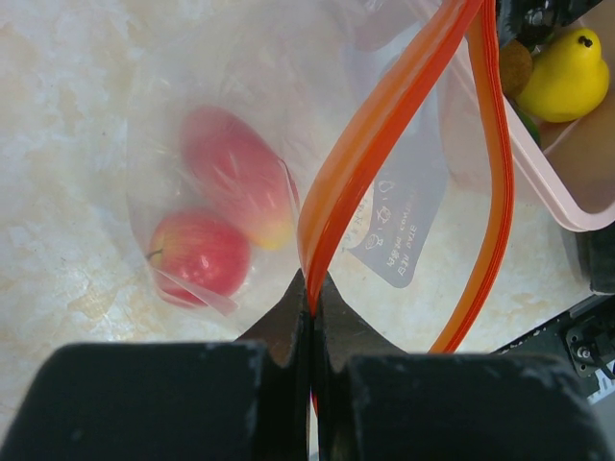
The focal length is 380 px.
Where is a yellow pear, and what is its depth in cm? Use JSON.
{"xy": [567, 85], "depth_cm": 31.8}
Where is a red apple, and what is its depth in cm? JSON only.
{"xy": [197, 249], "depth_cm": 28.1}
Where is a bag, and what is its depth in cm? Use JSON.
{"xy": [291, 119], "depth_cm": 34.4}
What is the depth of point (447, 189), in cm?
38.6
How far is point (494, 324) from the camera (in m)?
0.42
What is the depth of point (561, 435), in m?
0.03
